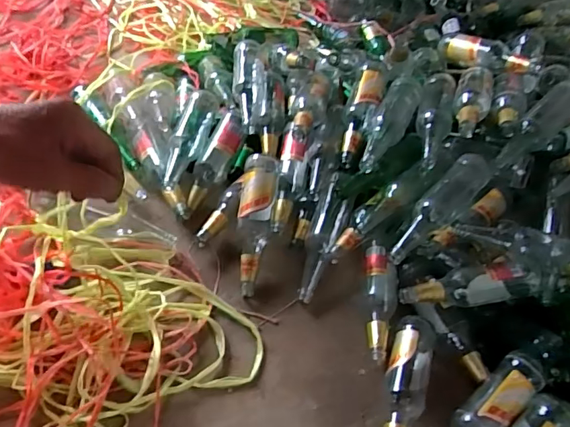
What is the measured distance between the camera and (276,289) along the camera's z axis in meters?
0.92

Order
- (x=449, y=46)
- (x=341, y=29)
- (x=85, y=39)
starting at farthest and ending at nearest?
(x=341, y=29) → (x=85, y=39) → (x=449, y=46)

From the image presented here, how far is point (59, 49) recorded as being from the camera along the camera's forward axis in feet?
4.11

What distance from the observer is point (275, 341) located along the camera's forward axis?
85.7 cm

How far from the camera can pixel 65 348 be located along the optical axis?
70.2 centimetres

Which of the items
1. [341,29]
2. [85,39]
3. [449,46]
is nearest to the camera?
[449,46]

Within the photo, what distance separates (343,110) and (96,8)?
871mm

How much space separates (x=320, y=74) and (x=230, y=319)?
0.63 m

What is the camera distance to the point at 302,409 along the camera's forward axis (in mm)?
781

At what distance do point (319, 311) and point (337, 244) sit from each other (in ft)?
0.43

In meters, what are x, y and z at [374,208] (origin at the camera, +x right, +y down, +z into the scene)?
(0.170, -0.010, 0.941)

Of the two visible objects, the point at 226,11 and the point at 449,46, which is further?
the point at 226,11

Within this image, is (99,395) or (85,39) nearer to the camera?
(99,395)

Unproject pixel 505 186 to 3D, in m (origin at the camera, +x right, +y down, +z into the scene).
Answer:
(0.452, -0.055, 1.012)

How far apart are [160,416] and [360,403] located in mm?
320

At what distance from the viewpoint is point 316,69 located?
3.951 ft

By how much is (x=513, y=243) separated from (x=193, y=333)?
57.5cm

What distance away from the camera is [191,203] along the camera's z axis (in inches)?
39.20

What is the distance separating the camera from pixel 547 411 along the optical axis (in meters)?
0.76

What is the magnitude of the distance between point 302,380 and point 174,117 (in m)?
0.63

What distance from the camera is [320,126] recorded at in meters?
1.04

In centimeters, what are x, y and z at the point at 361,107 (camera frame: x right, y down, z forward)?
(16.0, -22.2, 103.2)

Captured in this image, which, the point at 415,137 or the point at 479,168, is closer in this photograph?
the point at 479,168
